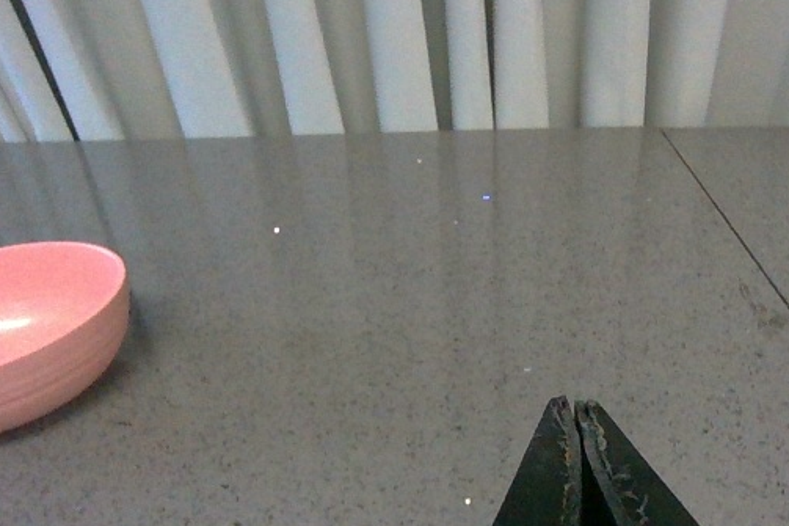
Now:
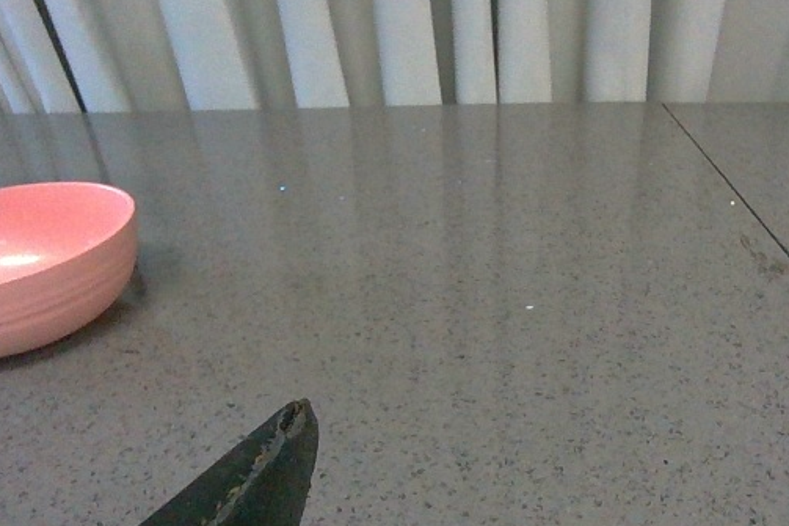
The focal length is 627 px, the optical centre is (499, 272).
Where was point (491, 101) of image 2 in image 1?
[488, 126]
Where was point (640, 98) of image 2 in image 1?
[638, 122]
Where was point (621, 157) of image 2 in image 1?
[619, 191]
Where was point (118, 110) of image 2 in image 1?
[111, 138]
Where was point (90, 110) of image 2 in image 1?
[83, 138]
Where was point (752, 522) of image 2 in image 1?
out of view
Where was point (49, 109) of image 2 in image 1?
[41, 137]
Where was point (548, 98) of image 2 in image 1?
[545, 122]
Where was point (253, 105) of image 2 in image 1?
[247, 133]
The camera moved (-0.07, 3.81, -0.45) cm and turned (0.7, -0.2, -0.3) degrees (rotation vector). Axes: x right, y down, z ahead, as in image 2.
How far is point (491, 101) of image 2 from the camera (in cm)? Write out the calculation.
In image 1: (488, 126)
Lens distortion: small
Without the rotation = (488, 126) rotated by (-0.7, 0.2, 0.3) degrees = (491, 134)
Parallax in y = 134 − 101 = 33 px
Pixels from centre = 134 − 272 = -138 px
Depth = (focal length × move down − pixels from centre × move ahead) / parallax = (627 × 3.81 − (-138) × (-0.45)) / 33 = (2388.87 − 62.1) / 33 = 2326.77 / 33 = 70.5 cm
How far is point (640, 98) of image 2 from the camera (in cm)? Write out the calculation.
In image 1: (638, 122)
Lens distortion: small
Without the rotation = (638, 122) rotated by (-0.7, 0.2, 0.3) degrees = (641, 131)
Parallax in y = 131 − 98 = 33 px
Pixels from centre = 131 − 272 = -141 px
Depth = (focal length × move down − pixels from centre × move ahead) / parallax = (627 × 3.81 − (-141) × (-0.45)) / 33 = (2388.87 − 63.45) / 33 = 2325.42 / 33 = 70.5 cm
